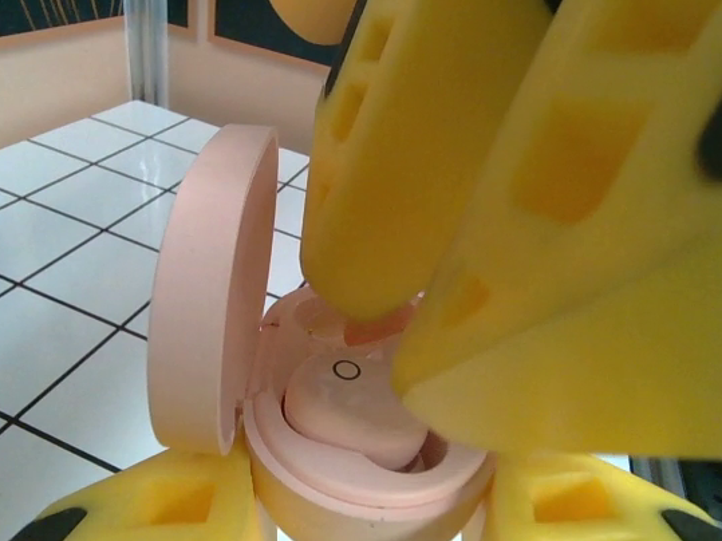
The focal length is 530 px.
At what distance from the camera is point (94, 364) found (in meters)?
0.380

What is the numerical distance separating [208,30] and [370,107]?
77.6cm

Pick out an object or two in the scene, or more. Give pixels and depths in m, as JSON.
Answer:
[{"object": "pale pink charging case", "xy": [371, 505], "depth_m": 0.067}, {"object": "case lid", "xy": [204, 291], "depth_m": 0.062}]

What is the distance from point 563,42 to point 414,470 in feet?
0.187

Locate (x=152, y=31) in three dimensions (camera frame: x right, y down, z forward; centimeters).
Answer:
(-30.3, -34.7, 75.4)

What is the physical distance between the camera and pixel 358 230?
79mm

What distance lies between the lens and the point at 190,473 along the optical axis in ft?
0.229

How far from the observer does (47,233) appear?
48.8cm

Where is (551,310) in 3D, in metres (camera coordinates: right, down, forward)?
(0.014, 0.003, 0.040)

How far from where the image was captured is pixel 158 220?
0.539 m

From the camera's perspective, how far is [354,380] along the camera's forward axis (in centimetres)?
8.0

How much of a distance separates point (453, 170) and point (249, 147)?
0.031 m

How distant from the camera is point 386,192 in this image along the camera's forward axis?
0.078 metres

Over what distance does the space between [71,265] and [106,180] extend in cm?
15.9

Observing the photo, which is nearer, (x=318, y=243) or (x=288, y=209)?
(x=318, y=243)

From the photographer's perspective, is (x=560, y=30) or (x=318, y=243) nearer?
(x=560, y=30)

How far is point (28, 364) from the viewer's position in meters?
0.368
